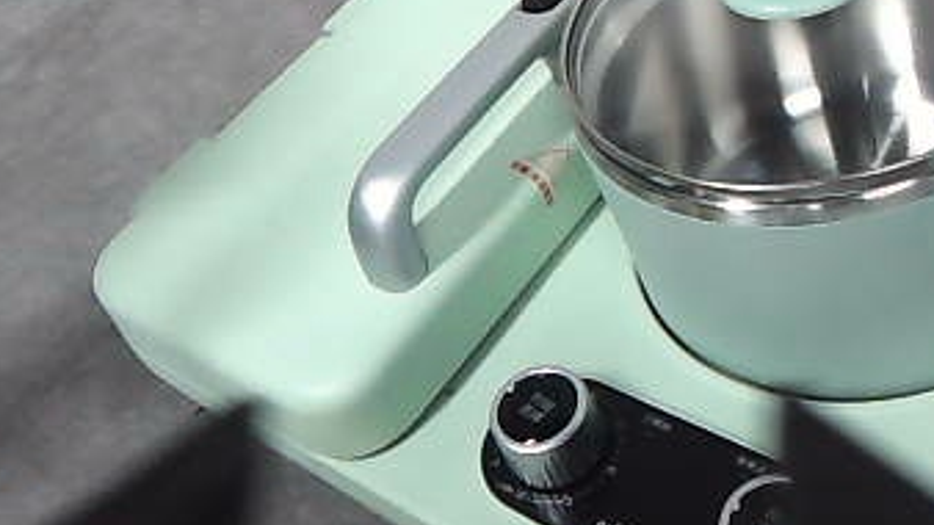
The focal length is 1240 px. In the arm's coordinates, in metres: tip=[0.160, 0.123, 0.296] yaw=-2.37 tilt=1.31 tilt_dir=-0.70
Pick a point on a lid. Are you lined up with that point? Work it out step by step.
Lid: pixel (838, 9)
Where the gripper would land, going straight down: below the picture
Offset right in the picture ≈ 0.057 m
Offset up in the picture ≈ 0.231 m
Picture right, in the arm's axes = (cos(yaw), sin(yaw)) = (cos(-2.37), sin(-2.37)) = (-0.717, -0.697)
Picture up, in the arm's axes = (-sin(yaw), cos(yaw)) = (0.697, -0.717)
Move = offset right × picture right + offset up × picture up = 0.057 × (-0.717, -0.697) + 0.231 × (0.697, -0.717) = (0.120, -0.205) m
New position = tip + move = (0.160, 0.123) + (0.120, -0.205) = (0.280, -0.082) m
Length of the move = √(0.120² + (-0.205)²) = 0.238 m
Lined up (within 0.02 m)? 0.238 ≥ 0.02, so no
